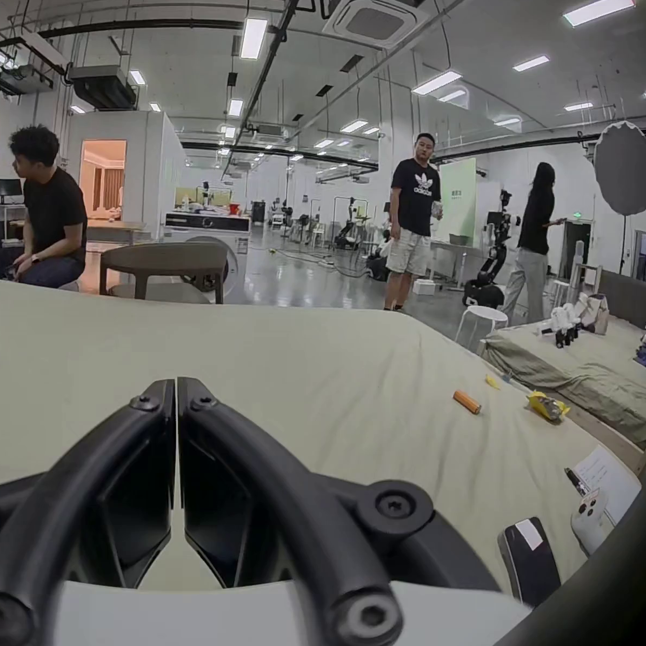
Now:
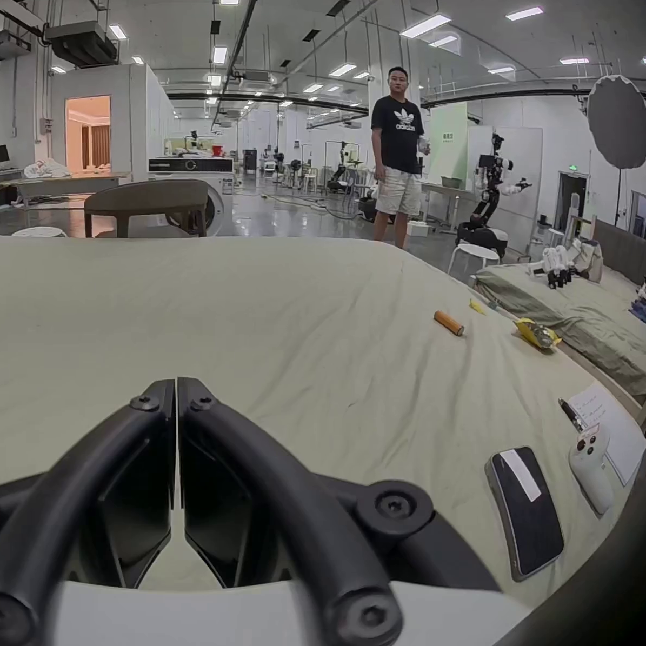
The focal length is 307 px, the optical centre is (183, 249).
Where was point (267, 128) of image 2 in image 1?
[276, 181]
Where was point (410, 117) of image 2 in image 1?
[429, 182]
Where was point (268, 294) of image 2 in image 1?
[298, 376]
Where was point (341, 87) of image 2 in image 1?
[351, 142]
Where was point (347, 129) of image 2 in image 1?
[355, 184]
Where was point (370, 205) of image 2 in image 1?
[378, 264]
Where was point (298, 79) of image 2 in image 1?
[310, 133]
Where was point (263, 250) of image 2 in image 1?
[286, 322]
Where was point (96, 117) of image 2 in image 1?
[110, 160]
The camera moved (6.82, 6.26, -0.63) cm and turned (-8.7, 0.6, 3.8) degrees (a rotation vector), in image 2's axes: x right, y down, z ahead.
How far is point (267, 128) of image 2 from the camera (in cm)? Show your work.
Match in image 1: (276, 181)
Lens distortion: too large to triangulate
Estimated depth ≈ 730.6 cm
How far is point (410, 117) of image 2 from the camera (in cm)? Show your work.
Match in image 1: (429, 182)
Lens distortion: too large to triangulate
Estimated depth ≈ 187.3 cm
